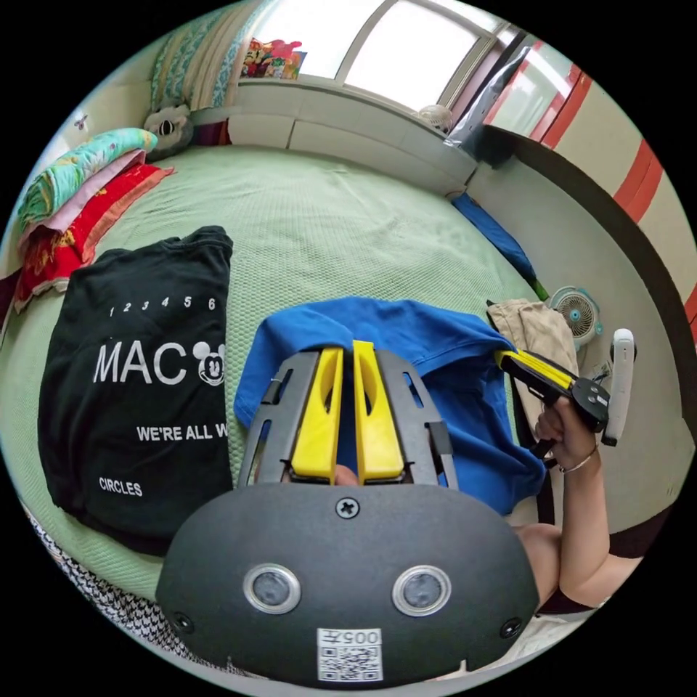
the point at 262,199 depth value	47.3 centimeters
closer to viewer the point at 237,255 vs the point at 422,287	the point at 237,255
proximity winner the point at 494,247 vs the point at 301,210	the point at 301,210
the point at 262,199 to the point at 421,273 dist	51.6 centimeters
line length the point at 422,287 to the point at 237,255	42.3 centimeters
